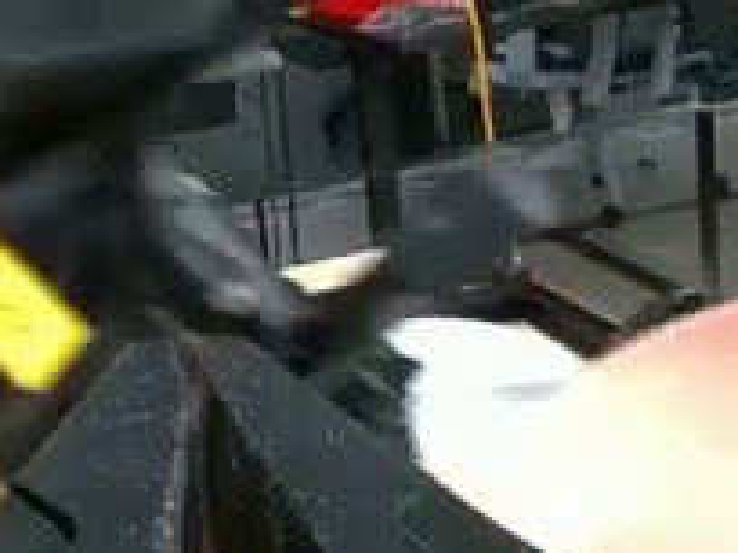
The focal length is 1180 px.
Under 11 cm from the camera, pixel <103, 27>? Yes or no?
no
